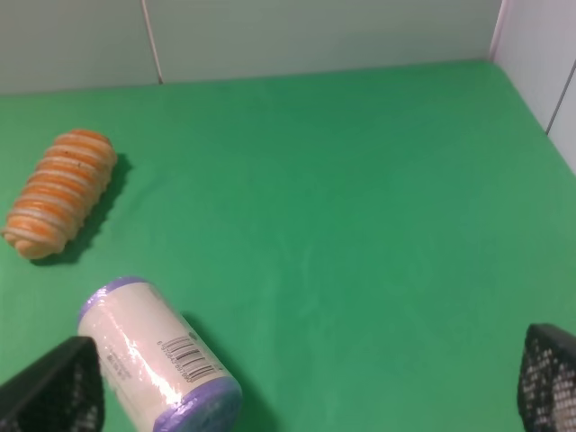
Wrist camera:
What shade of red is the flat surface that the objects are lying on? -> It's green, not red.
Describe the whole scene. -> A green surface with pale panels along its far and right sides holds two objects, both towards the left. One is a whitish cylinder with purple-blue ends and a barcode, lying on its side, and the other is a rounded orange object with pale stripes. Dark, textured gripper tips show at the lower left and right edges.
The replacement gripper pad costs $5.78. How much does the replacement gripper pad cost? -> The replacement gripper pad costs $5.78.
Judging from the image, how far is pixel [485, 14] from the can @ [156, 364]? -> 554 mm.
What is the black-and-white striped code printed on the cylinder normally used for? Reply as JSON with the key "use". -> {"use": "scanning to identify a product, such as at a checkout"}
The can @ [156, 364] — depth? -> 332 mm.
